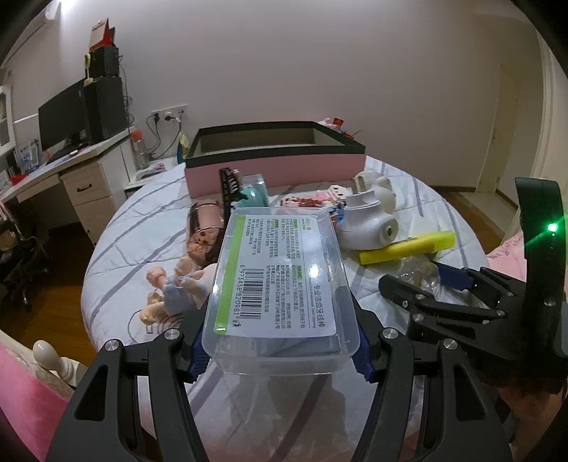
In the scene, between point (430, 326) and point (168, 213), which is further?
point (168, 213)

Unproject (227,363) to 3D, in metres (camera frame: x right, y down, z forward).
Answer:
(-0.020, 0.051, 0.074)

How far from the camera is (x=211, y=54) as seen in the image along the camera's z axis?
0.929 meters

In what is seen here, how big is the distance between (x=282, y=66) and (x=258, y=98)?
26.5 centimetres

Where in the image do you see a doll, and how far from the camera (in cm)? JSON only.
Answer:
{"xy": [191, 256], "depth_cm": 15.2}

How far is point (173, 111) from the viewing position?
3.575 ft

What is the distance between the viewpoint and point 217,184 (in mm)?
287

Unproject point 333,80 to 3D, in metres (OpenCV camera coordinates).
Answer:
(0.366, -1.030, 1.177)

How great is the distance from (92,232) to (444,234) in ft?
4.625

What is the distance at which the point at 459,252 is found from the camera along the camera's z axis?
0.637ft

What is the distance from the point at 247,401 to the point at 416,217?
0.794 ft

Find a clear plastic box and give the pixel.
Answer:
[280, 280]

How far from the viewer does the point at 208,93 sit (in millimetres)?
1090

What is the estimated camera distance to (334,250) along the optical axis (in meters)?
0.100

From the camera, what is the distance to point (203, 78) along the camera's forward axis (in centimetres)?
101.9

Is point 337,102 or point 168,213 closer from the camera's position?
point 168,213

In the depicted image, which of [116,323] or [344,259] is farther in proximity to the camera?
[344,259]

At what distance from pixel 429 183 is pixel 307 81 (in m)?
1.650

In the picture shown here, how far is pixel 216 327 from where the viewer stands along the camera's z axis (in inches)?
2.93
